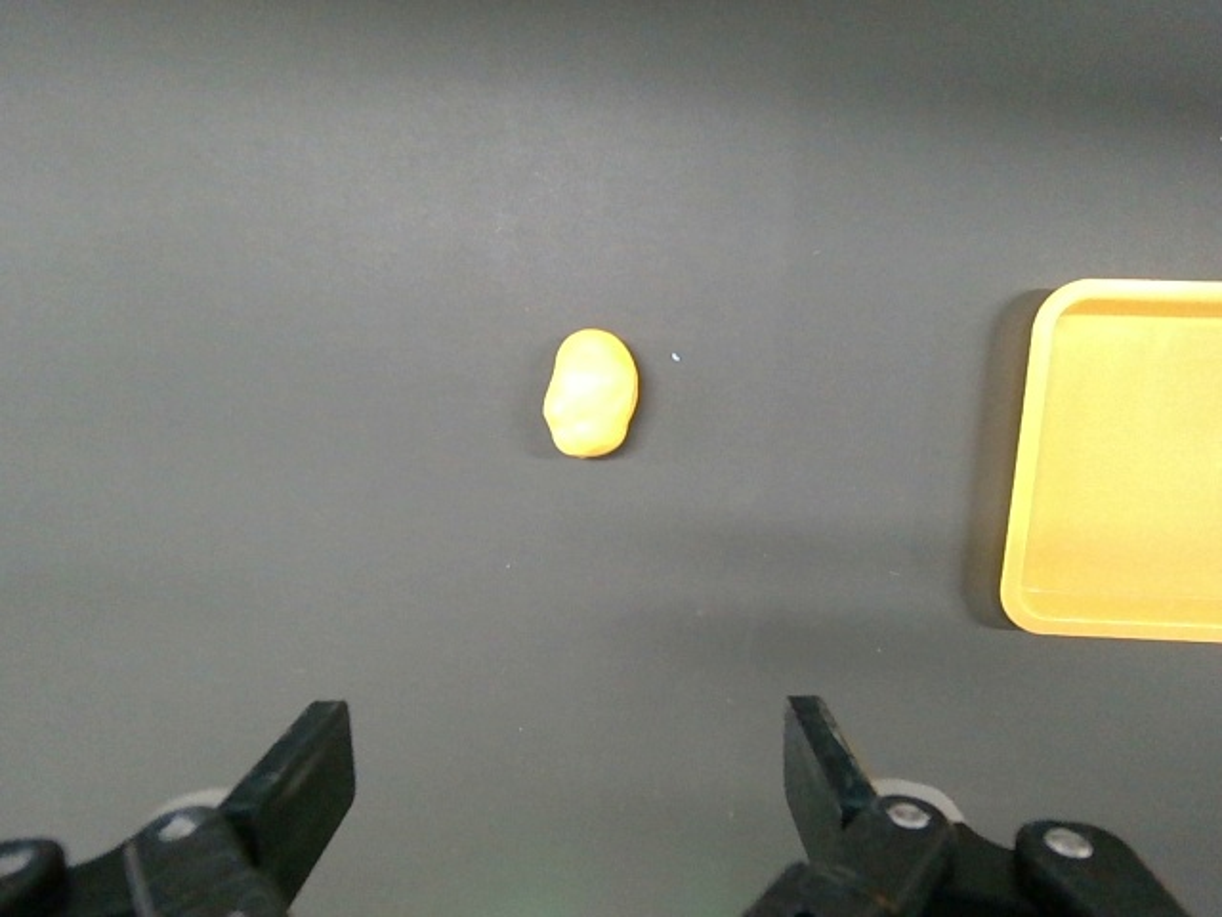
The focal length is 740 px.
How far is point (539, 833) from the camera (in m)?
0.650
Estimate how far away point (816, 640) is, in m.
0.602
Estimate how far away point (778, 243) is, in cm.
54.8
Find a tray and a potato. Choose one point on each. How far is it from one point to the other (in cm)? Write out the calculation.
Tray: pixel (1125, 461), depth: about 55.5 cm
Potato: pixel (589, 394), depth: about 53.0 cm
Offset in the image plane: about 40.8 cm
Depth offset = 55.5 - 53.0 = 2.5 cm
Distance = sqrt(offset in the image plane^2 + depth offset^2) = sqrt(40.8^2 + 2.5^2) = 40.9 cm
